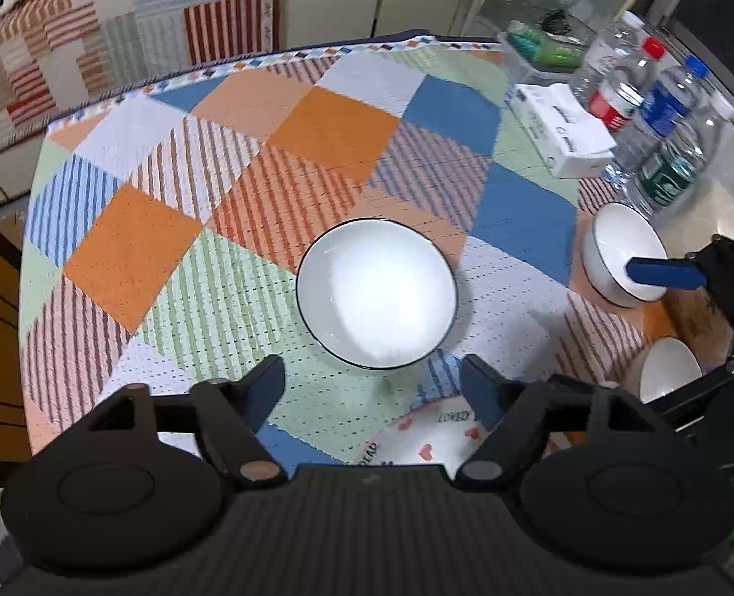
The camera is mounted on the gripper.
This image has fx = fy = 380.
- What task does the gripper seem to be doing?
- It seems to be getting ready to pick up or move dishes on the table.
- Determine whether the smaller white bowl at pixel [618, 249] is located at a distance greater than 0.17 m from the camera.
- Yes.
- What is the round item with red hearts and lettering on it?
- It looks like a white plate decorated with hearts and words.
- I'm trying to tell which is farther from the camera, the plate at pixel [425, 439] or the large white bowl at pixel [377, 292]. Answer in a sentence.
- The large white bowl lies farther out.
- Which object lies further away from the lens, the spot at pixel [287, 449] or the spot at pixel [528, 153]? Tell me briefly.
- the spot at pixel [528, 153]
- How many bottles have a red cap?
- Just one.
